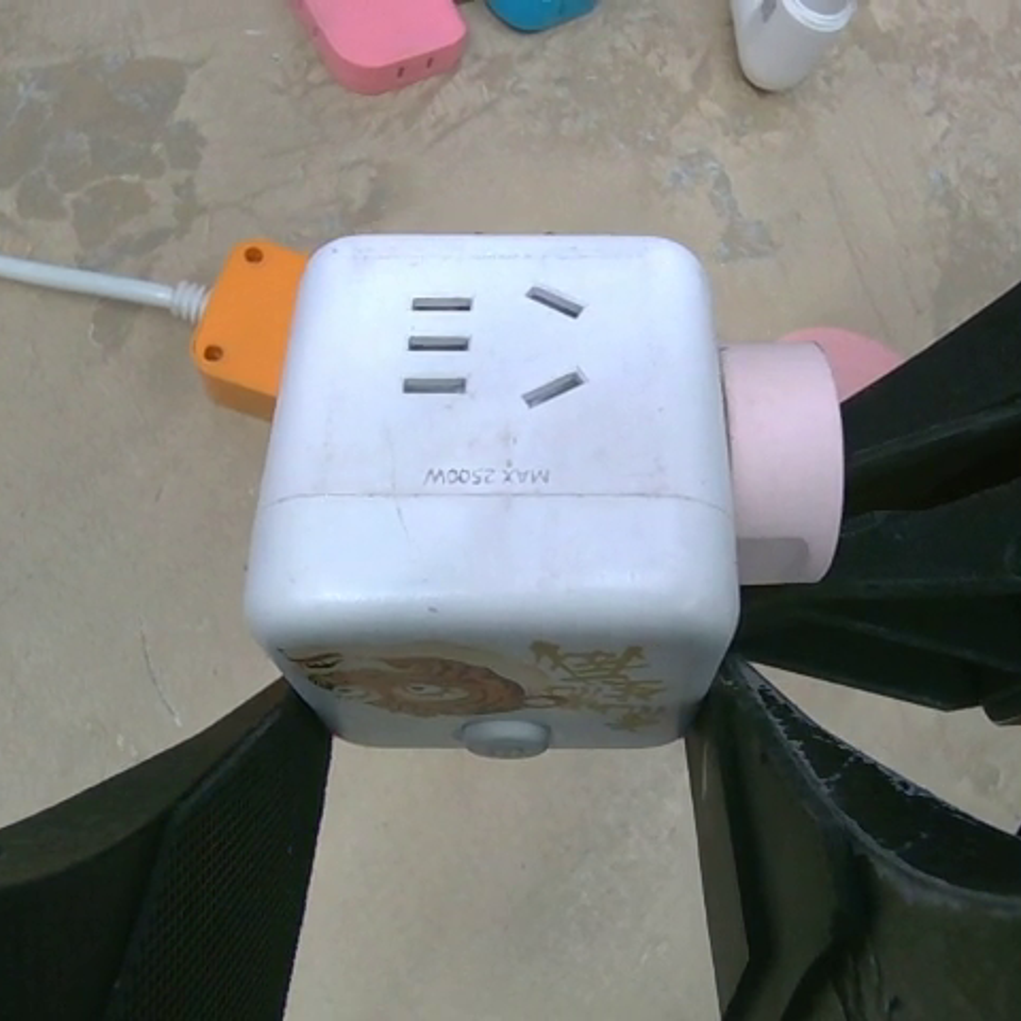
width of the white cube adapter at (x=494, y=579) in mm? The white cube adapter at (x=494, y=579): about 72 mm.
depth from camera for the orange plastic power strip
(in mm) Looks like 287 mm.
